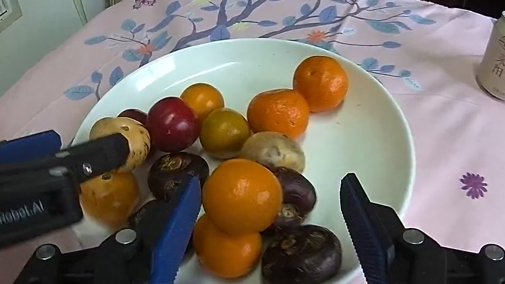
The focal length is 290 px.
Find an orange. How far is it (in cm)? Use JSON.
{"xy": [242, 196], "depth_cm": 12.3}
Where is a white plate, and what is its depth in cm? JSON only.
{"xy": [366, 138], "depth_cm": 21.8}
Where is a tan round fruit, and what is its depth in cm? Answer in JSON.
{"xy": [139, 140], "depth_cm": 16.8}
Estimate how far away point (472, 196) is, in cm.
18.1
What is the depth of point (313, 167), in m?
0.21
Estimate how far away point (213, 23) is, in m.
0.40
